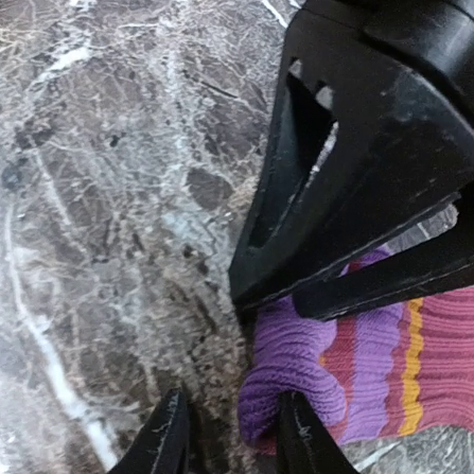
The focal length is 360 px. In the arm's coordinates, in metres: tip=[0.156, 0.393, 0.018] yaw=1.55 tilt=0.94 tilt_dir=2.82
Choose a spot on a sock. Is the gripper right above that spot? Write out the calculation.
Sock: at (457, 357)
Spot straight below the gripper: (235, 404)
Offset right in the image ≈ 0.111 m
Offset up in the image ≈ 0.008 m
Image right, in the arm's axes = (cos(yaw), sin(yaw)) = (cos(1.55), sin(1.55)) = (0.021, 1.000)
Image up, in the arm's axes = (-sin(yaw), cos(yaw)) = (-1.000, 0.021)
Move = offset right × image right + offset up × image up = 0.111 × (0.021, 1.000) + 0.008 × (-1.000, 0.021) = (-0.006, 0.111) m
New position = tip + move = (0.156, 0.393) + (-0.006, 0.111) = (0.150, 0.504) m
Length of the move = √((-0.006)² + 0.111²) = 0.111 m
Lined up (within 0.02 m)? 0.111 ≥ 0.02, so no
